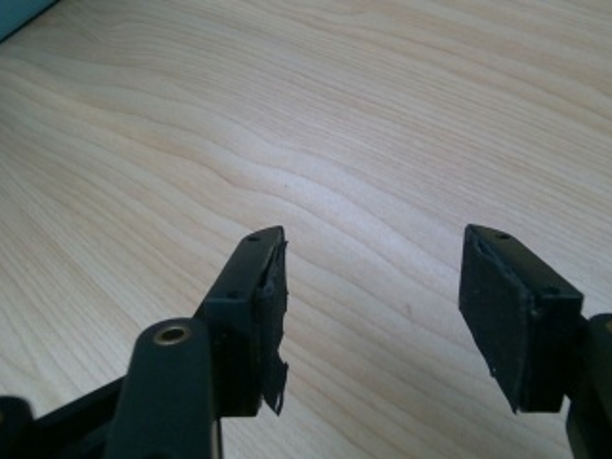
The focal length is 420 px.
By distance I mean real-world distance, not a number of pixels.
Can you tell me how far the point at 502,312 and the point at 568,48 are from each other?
0.587 feet

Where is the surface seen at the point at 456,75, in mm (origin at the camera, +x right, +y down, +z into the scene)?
(74, -75, 197)

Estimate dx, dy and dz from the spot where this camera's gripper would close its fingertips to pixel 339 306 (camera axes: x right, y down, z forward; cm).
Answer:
(-0.5, 2.0, 4.4)

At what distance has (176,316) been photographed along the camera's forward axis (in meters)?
0.17

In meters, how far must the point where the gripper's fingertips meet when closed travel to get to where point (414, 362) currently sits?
0.05

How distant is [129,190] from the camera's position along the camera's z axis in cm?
20.1

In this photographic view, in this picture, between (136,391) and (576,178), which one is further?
(576,178)

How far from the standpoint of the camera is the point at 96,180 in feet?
0.68

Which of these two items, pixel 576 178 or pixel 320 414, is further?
pixel 576 178

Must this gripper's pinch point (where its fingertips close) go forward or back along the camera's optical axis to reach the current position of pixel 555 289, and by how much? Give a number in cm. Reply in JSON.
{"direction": "back", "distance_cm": 4.4}

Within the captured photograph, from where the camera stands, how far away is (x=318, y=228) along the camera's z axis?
0.17m

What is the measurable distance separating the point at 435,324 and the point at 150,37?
23.2 cm

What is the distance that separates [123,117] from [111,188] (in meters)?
0.05

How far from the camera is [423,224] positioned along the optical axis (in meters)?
0.16

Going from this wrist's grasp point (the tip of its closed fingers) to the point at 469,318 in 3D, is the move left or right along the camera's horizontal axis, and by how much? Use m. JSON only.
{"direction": "right", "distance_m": 0.021}

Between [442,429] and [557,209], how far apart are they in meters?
0.10

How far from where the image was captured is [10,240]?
0.660 ft

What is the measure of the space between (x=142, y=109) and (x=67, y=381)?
13.6 cm

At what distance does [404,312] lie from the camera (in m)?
0.15

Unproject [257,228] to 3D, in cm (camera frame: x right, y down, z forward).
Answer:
(-2.0, 0.0, 17.8)

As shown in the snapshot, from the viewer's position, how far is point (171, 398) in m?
0.06

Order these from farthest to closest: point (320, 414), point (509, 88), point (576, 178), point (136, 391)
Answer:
point (509, 88), point (576, 178), point (320, 414), point (136, 391)

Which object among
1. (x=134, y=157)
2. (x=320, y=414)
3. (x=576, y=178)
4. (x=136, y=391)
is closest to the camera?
(x=136, y=391)

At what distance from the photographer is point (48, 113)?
0.786ft

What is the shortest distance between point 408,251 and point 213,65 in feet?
0.50

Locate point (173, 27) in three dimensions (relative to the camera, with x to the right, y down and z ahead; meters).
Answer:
(-0.079, -0.122, 0.256)

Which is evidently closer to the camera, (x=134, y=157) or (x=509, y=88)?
(x=509, y=88)
